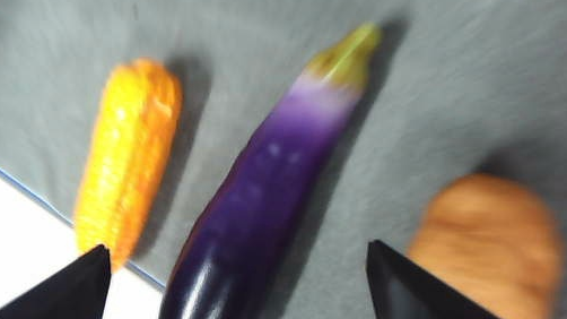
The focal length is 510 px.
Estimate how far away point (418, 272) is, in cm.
10.3
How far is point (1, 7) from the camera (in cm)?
41.8
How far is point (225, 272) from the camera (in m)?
0.24
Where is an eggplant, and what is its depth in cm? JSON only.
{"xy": [256, 205], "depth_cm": 24.9}
